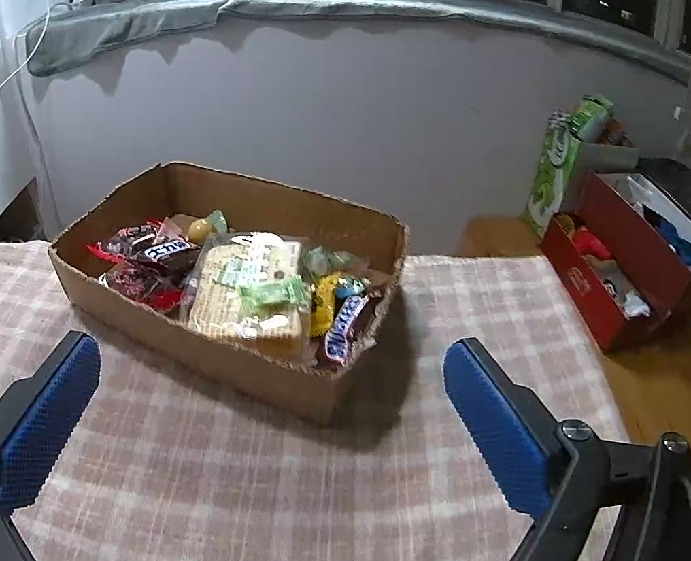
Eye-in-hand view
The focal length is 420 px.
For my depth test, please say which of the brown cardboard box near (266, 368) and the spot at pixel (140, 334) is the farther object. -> spot at pixel (140, 334)
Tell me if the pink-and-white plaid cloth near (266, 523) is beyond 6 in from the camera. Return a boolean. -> True
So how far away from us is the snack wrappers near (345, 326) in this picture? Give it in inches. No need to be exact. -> 12
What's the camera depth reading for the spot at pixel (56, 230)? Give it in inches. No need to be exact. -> 32
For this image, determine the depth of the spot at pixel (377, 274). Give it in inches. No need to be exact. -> 15
